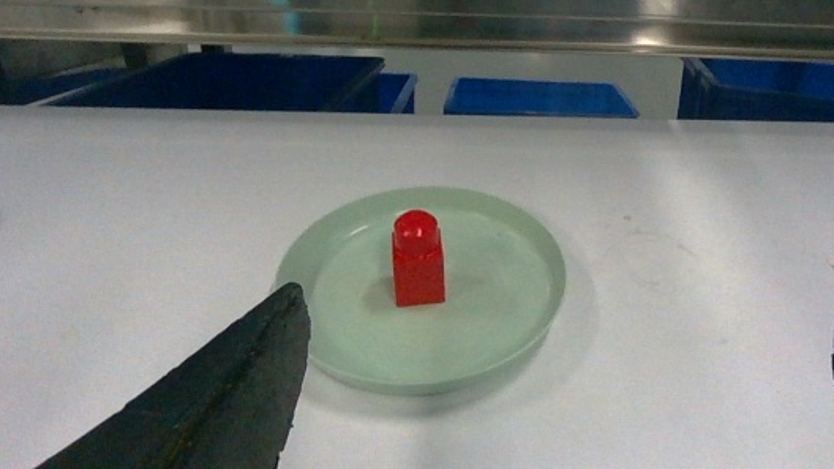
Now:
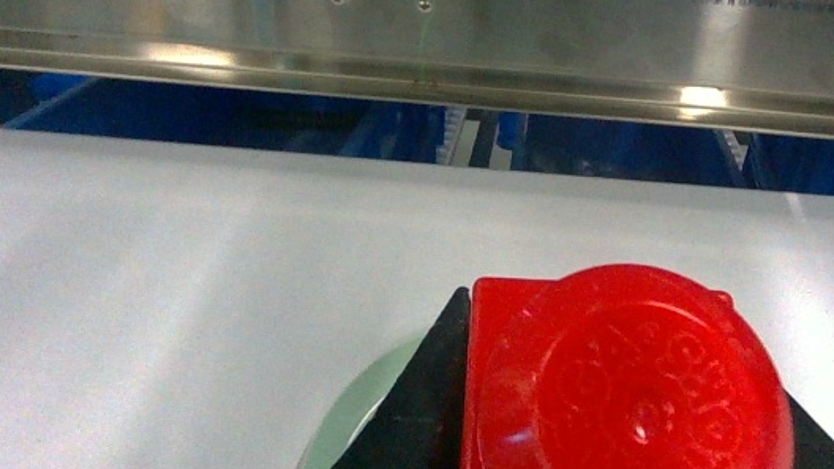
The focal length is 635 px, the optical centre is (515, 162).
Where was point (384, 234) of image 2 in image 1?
[342, 155]
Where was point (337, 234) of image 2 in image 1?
[303, 157]
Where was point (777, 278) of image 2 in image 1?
[658, 166]
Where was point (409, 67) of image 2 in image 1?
[357, 18]
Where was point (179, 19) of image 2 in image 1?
out of view
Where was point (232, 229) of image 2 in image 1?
[216, 158]
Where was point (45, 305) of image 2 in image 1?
[62, 209]
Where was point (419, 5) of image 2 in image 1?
out of view
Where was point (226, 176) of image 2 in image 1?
[208, 127]
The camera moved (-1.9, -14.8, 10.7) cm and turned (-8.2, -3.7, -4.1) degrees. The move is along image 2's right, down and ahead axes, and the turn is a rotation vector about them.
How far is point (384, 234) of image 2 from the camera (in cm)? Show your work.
In image 1: (342, 155)
Lens distortion: small
With the camera's turn undone = (342, 155) rotated by (8.2, 3.7, 4.1) degrees = (388, 53)
Disparity in y = 53 − 234 = -181 px
Pixels from centre = 53 − 162 = -109 px
Depth = (focal length × move down − pixels from centre × move ahead) ÷ disparity = (635 × (-14.8) − (-109) × 10.7) ÷ (-181) = (-9398 − (-1166.3)) ÷ (-181) = -8231.7 ÷ (-181) = 45.5 cm
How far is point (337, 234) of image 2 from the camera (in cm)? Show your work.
In image 1: (303, 157)
Lens distortion: small
With the camera's turn undone = (303, 157) rotated by (8.2, 3.7, 4.1) degrees = (349, 53)
Disparity in y = 53 − 234 = -181 px
Pixels from centre = 53 − 162 = -109 px
Depth = (focal length × move down − pixels from centre × move ahead) ÷ disparity = (635 × (-14.8) − (-109) × 10.7) ÷ (-181) = (-9398 − (-1166.3)) ÷ (-181) = -8231.7 ÷ (-181) = 45.5 cm
